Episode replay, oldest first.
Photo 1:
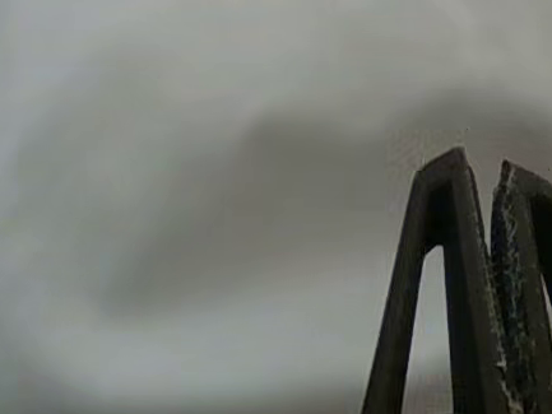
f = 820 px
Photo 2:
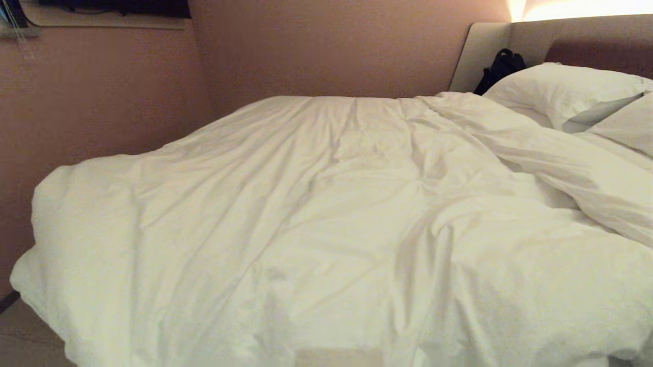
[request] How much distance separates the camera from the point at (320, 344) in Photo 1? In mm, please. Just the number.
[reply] 220
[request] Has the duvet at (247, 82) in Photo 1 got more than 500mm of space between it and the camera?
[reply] nope
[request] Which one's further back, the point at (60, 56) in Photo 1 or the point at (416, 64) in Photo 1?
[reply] point at (60, 56) in Photo 1
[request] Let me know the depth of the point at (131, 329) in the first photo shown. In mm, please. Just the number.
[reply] 226
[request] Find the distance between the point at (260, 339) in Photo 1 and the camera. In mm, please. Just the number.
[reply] 223
